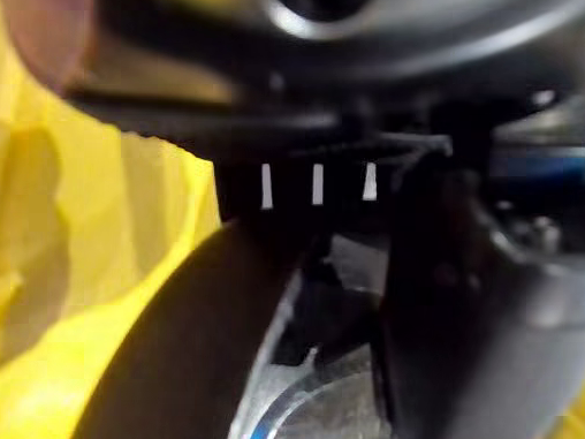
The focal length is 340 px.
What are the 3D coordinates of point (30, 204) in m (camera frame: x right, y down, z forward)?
(-0.111, -0.006, 0.158)

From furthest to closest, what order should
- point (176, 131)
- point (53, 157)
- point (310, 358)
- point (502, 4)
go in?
point (53, 157)
point (310, 358)
point (176, 131)
point (502, 4)

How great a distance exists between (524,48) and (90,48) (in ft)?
0.185

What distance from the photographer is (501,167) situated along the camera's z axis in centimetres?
5.0

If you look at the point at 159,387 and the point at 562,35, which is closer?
the point at 562,35

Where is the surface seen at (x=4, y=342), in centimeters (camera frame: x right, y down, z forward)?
(-12.6, 5.4, 16.1)

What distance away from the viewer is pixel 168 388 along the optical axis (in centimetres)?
6.3

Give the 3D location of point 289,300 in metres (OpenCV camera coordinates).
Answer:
(0.000, 0.016, 0.067)

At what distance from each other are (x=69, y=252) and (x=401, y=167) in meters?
0.186

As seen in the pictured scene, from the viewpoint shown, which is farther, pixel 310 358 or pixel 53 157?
pixel 53 157

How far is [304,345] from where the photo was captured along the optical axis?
8.1 cm

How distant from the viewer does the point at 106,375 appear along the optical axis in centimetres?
7.4

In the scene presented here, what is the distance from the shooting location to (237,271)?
7.3 centimetres

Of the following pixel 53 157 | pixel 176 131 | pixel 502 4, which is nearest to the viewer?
pixel 502 4

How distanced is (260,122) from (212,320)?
3.8 cm

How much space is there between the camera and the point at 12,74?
0.134 metres

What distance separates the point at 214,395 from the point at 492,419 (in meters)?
0.045

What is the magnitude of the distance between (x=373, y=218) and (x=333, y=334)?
0.102 feet

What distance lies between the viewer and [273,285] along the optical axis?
0.224 ft

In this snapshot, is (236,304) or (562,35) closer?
(562,35)

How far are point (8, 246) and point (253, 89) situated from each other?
0.154 metres

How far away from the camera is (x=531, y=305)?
0.042 metres

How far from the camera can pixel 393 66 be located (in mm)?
44
